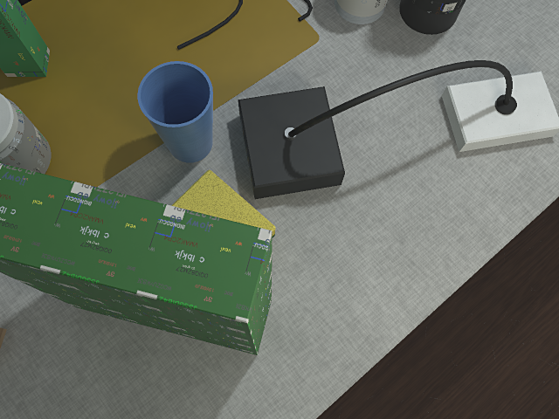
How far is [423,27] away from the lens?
70.5 cm

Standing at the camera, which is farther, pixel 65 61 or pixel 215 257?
pixel 65 61

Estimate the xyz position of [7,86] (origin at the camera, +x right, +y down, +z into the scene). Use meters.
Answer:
(-0.332, -0.150, 0.681)

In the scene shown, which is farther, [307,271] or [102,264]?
[307,271]

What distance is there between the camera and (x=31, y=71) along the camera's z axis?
2.208ft

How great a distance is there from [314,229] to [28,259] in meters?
0.348

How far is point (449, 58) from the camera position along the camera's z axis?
0.704m

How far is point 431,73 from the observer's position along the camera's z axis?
1.709ft

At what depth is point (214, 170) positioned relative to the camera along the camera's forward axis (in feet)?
2.133

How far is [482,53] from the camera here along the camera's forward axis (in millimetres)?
707

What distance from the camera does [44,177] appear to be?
14.03 inches

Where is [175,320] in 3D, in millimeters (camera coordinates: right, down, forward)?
(-82, 88, 440)

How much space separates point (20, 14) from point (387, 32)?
436mm

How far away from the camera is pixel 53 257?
34.0cm

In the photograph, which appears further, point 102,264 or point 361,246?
point 361,246

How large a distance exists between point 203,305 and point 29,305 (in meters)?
0.349

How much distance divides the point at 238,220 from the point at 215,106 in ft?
0.521
